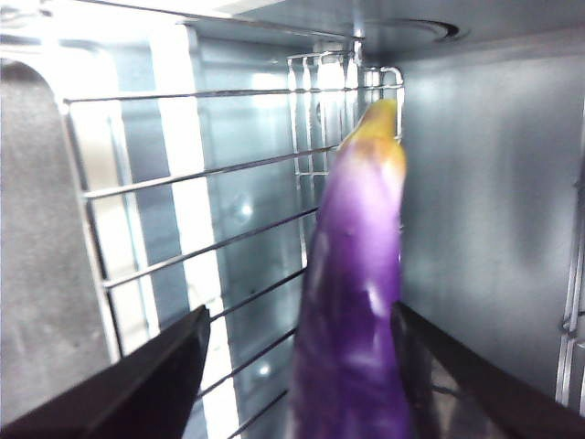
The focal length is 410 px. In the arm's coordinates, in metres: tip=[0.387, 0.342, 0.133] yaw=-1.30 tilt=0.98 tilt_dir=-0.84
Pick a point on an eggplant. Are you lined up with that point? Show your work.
Eggplant: pixel (352, 301)
Spot straight below the gripper: (144, 288)
Error right in the picture ≈ 0.013 m
Error up in the picture ≈ 0.005 m (measured parallel to the ground, though from here the point appears below the landing spot)
Picture right, in the arm's axes = (cos(yaw), sin(yaw)) = (cos(-1.30), sin(-1.30)) = (0.267, -0.964)
Picture up, in the arm's axes = (-sin(yaw), cos(yaw)) = (0.964, 0.267)
Move = error right × picture right + error up × picture up = 0.013 × (0.267, -0.964) + 0.005 × (0.964, 0.267) = (0.008, -0.011) m
Goal = tip + move = (0.387, 0.342) + (0.008, -0.011) = (0.395, 0.331) m
Length of the move = √(0.008² + (-0.011)²) = 0.014 m
Lined up (within 0.02 m)? 0.014 < 0.02, so yes
